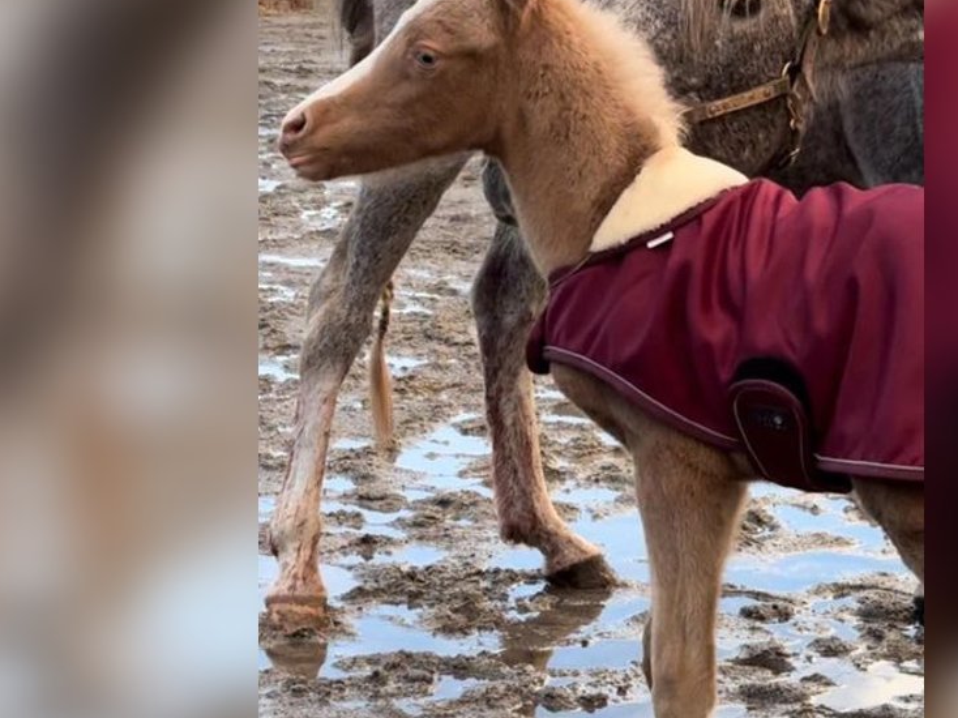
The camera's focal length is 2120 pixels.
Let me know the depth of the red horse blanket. By my estimate, the red horse blanket is 2.36 m from the camera.
